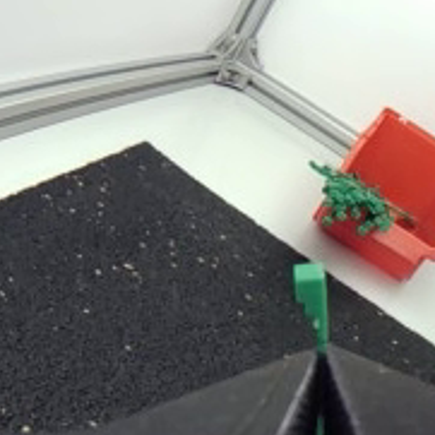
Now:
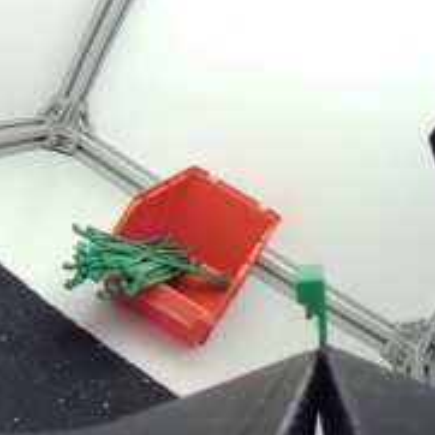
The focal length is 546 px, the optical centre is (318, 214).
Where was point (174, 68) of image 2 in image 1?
[352, 9]
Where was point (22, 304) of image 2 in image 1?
[256, 240]
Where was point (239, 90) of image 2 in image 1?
[419, 34]
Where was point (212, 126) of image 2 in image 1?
[391, 68]
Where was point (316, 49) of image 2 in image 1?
out of view
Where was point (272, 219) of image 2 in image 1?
out of view
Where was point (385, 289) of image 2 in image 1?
out of view
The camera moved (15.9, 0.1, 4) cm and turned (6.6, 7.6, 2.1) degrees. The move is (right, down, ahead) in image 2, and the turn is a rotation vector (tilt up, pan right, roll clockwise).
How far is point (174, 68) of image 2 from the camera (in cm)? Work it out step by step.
Same point in image 1: (352, 9)
Lens distortion: too large to triangulate
Depth by eye ≈ 81.8 cm
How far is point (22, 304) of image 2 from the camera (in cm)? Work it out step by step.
Same point in image 1: (256, 240)
Lens distortion: too large to triangulate
Depth by eye ≈ 46.8 cm
